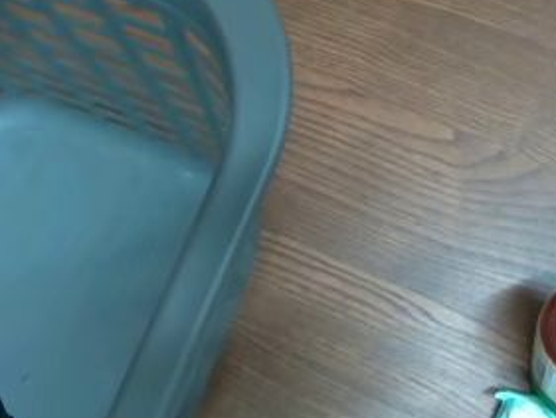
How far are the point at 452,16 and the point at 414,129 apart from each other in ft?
0.312

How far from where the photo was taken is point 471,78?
471 millimetres

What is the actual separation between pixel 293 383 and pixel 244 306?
6.4 cm

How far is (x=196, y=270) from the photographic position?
0.188 metres

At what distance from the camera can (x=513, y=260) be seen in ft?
1.460

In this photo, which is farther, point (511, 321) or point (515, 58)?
point (515, 58)

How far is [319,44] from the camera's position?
49.1 centimetres

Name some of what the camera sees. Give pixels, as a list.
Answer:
- grey mesh basket [12,203]

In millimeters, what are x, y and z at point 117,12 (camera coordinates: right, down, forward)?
(-62, -78, 262)

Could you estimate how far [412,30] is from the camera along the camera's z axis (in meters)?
0.484

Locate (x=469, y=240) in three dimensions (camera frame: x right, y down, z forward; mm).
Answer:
(139, 23, 452)

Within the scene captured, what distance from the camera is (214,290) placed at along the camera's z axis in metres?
0.189

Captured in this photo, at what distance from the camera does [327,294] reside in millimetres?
458

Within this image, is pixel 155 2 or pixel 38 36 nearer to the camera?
pixel 155 2

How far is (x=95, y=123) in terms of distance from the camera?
1.543 ft

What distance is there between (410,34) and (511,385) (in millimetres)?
268

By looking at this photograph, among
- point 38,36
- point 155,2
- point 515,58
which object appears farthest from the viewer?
point 515,58

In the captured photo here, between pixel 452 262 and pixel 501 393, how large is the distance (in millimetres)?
95
